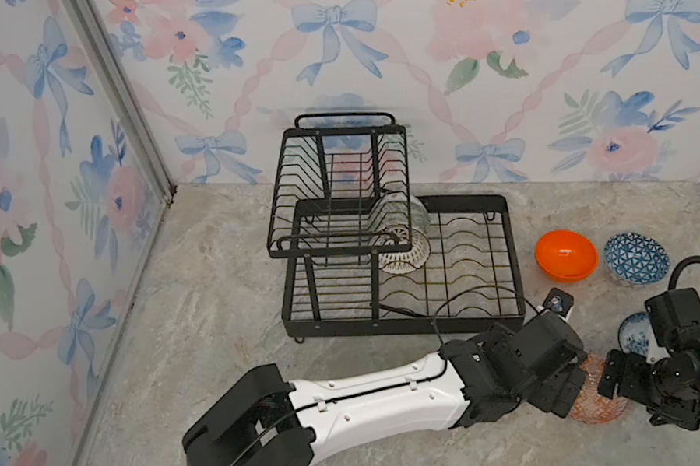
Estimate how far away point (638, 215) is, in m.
1.186
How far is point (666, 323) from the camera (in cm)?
71.1
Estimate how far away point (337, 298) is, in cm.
105.6
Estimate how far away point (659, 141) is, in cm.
117.3
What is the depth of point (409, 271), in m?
1.075
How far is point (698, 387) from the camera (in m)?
0.631
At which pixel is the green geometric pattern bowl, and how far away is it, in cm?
(416, 213), 109.6 cm
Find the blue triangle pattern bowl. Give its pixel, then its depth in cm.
(631, 258), 109.3 cm
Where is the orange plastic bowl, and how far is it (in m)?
(561, 256), 1.080 m
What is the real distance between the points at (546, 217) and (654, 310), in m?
0.474
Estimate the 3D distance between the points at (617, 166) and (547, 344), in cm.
73.4
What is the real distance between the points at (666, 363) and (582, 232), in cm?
47.1
